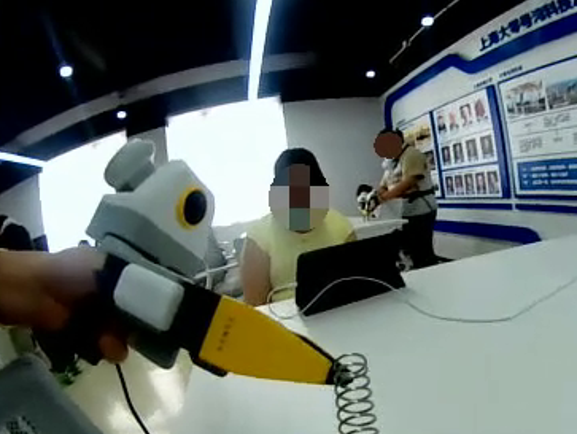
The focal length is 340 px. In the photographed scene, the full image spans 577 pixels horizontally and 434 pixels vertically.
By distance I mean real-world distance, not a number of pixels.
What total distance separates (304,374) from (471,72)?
342.5cm

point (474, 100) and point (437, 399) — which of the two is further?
point (474, 100)

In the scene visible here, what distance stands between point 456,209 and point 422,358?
137.51 inches

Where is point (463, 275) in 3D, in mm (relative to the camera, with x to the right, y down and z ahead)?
(378, 120, 648)

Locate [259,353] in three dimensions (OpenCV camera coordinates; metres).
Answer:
(-0.012, 0.051, 0.120)

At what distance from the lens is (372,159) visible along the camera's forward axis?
4806 mm

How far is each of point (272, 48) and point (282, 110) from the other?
1127mm

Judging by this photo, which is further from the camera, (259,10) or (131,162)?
(259,10)

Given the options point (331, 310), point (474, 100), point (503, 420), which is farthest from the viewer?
point (474, 100)

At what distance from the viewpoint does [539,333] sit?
322 mm

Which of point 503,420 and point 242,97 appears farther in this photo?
point 242,97

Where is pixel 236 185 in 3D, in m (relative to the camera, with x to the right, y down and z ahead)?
(-0.729, -0.451, 4.592)

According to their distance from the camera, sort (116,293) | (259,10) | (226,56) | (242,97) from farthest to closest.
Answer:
(242,97), (226,56), (259,10), (116,293)

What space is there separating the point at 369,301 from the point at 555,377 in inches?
15.95

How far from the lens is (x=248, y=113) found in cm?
461.5

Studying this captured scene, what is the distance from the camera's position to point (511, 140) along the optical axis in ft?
7.781

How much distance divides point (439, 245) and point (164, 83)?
4.111 meters

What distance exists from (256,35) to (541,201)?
2827 mm

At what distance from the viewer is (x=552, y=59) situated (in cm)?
171.8

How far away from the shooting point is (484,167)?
2.813 metres

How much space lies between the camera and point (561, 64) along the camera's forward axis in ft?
5.383

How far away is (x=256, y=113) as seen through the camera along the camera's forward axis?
4636 millimetres

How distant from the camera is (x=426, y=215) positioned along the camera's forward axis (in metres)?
2.345
